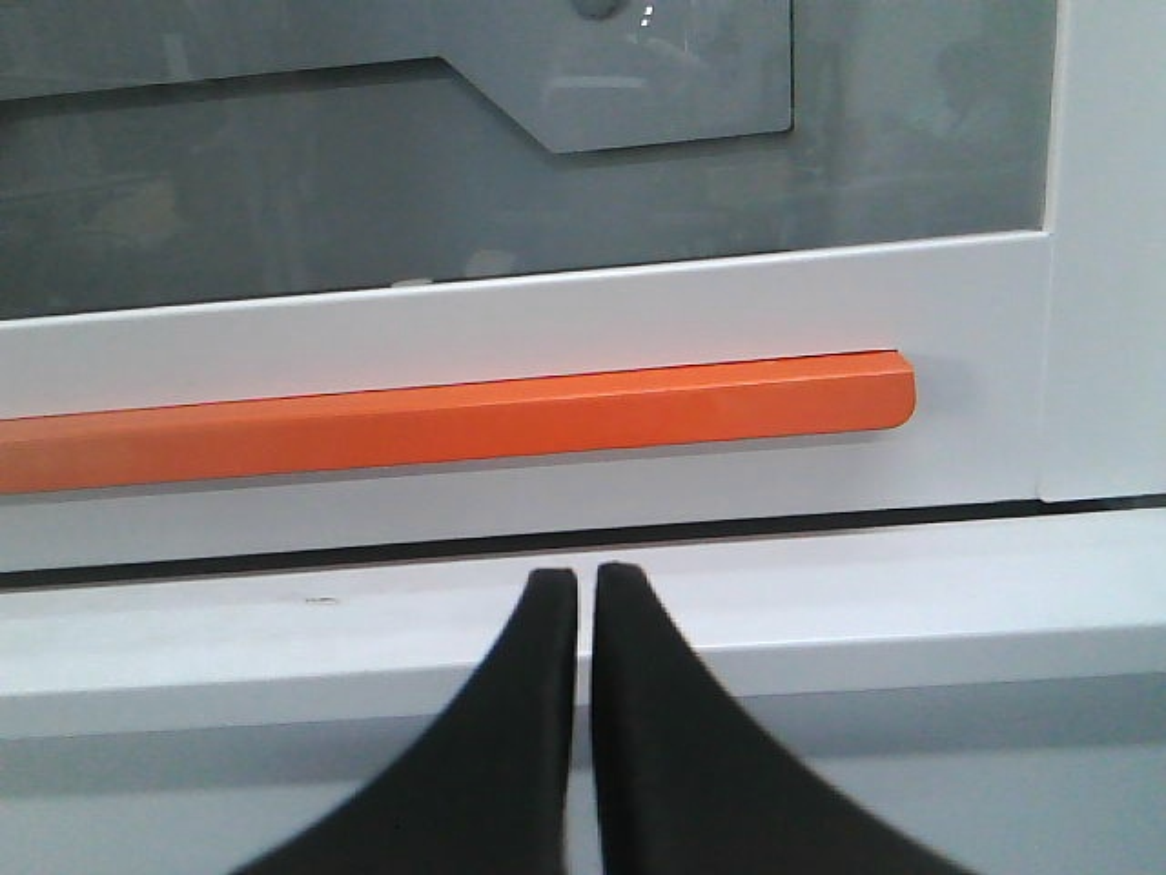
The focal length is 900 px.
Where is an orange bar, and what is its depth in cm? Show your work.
Pixel: (549, 412)
Edge pixels: (454, 384), (459, 459)
Size in the image = sqrt((459 - 454)^2 + (459 - 384)^2) = 75 px
True size: about 2.8 cm
Distance = focal length * true size / size in the image = 900 * 2.8 / 75 = 33.6 cm
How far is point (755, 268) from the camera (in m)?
0.322
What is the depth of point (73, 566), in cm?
36.4
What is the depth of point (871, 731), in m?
0.314
